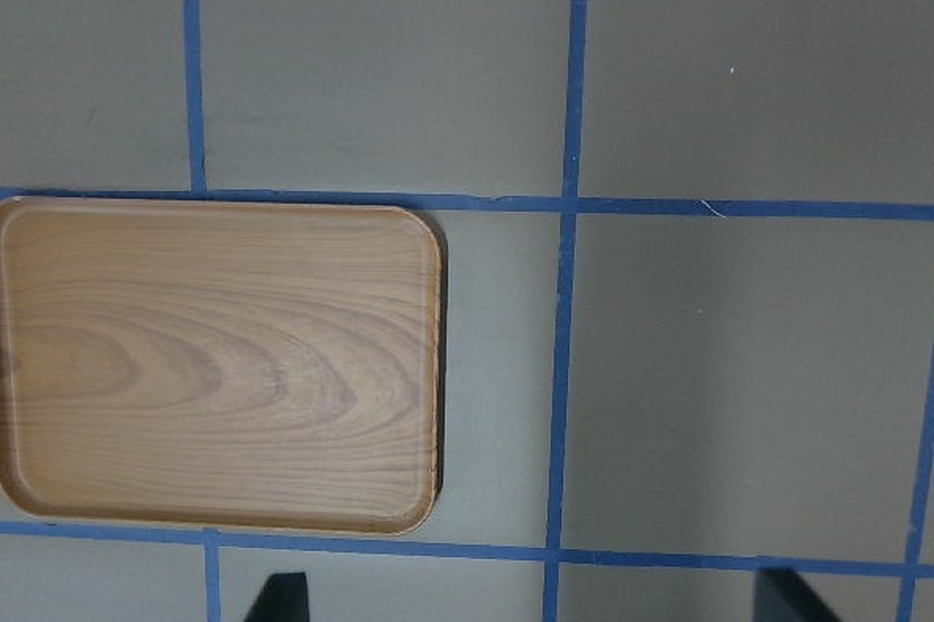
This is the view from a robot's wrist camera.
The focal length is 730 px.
Input: Tell me how far the end effector's fingertips are from the wooden tray at <215, 362>. Answer in m. Roughly is fine.
Output: The separation between the fingertips and the wooden tray at <215, 362> measures 0.38 meters.
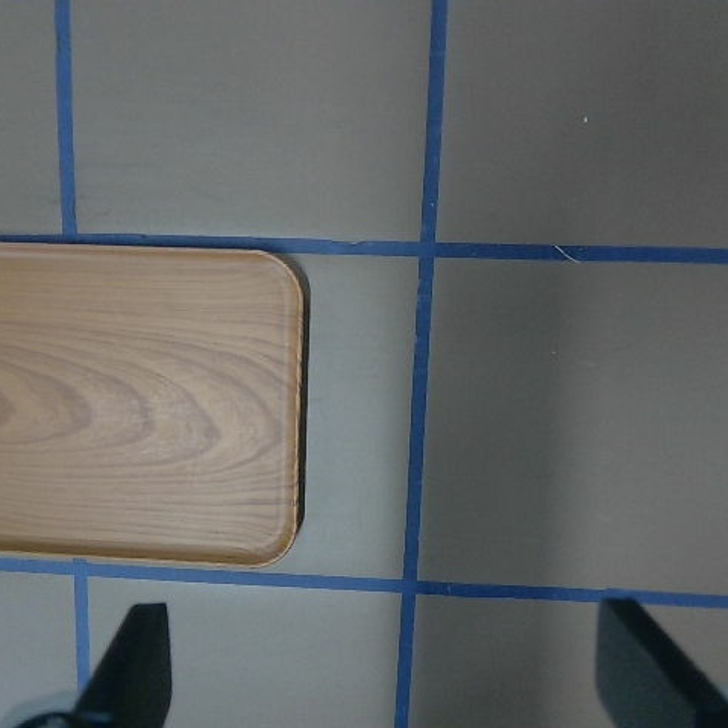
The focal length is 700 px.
Input: Tell me how far the end effector's fingertips are from the tray at <85, 401>. Answer in m. Roughly is fine.
Output: The separation between the fingertips and the tray at <85, 401> measures 0.38 meters.
